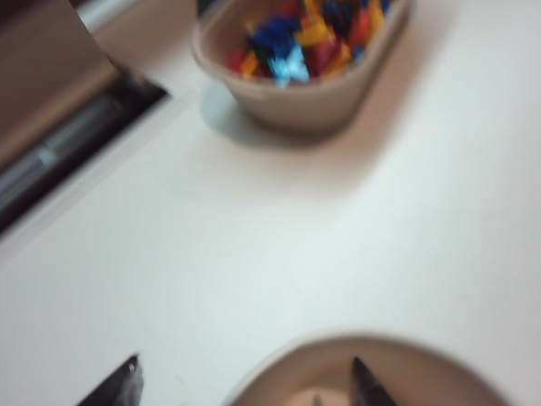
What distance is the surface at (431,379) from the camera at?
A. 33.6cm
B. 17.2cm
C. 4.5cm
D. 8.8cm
B. 17.2cm
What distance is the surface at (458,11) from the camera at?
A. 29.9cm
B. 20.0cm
A. 29.9cm
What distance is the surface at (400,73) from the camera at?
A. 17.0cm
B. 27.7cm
B. 27.7cm
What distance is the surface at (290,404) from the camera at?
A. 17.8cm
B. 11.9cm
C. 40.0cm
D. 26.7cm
A. 17.8cm
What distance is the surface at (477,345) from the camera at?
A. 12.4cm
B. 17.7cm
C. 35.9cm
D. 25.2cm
B. 17.7cm
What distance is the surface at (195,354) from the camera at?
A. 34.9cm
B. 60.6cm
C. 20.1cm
C. 20.1cm
